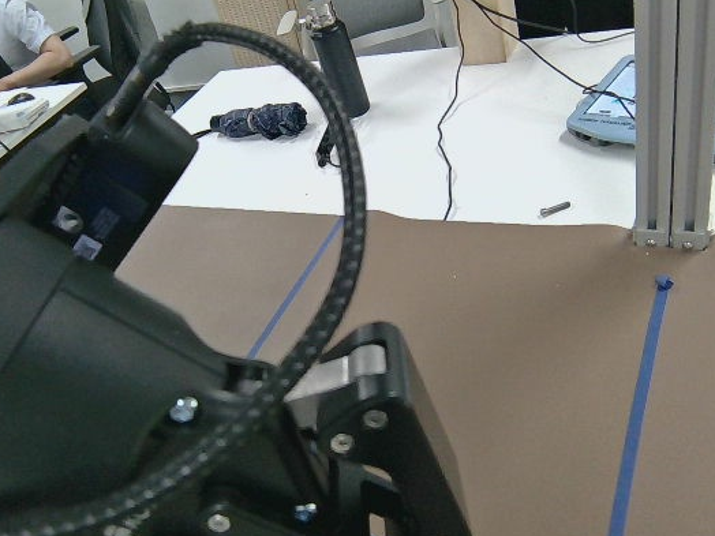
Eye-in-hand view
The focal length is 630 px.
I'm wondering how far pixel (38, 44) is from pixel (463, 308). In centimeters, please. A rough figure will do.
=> About 232 cm, straight-line.
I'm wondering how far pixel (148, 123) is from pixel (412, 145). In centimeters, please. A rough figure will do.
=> About 100 cm, straight-line.
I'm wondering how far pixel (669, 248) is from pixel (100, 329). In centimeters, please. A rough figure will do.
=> About 63 cm, straight-line.
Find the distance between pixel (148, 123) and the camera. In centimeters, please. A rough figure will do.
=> Approximately 19 cm.
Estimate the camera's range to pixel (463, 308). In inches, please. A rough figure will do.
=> 27 in or so.
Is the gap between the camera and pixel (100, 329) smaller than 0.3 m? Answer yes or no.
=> Yes
